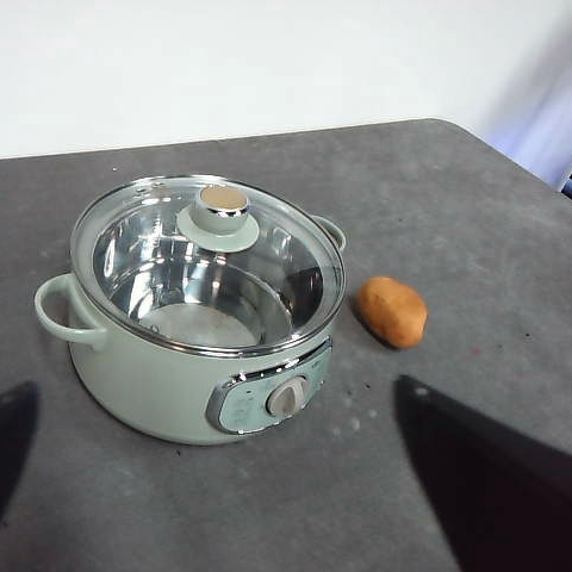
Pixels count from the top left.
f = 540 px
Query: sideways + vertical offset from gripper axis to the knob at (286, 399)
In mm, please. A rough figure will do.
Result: 55 to the right, 162 down
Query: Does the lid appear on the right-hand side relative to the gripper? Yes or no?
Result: no
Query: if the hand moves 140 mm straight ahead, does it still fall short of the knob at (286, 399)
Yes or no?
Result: yes
